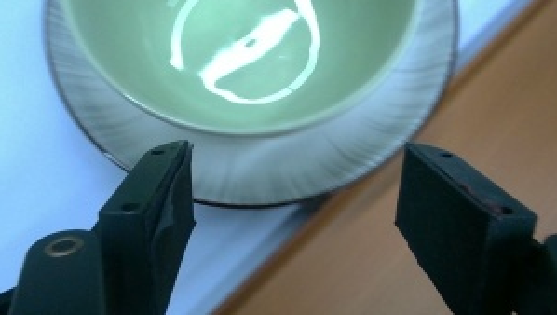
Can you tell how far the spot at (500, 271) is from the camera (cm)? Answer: 7.5 cm
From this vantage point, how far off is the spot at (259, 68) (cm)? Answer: 22.9 cm
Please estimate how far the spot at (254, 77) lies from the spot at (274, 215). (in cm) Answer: 7.8 cm
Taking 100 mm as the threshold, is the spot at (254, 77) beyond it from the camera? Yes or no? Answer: yes
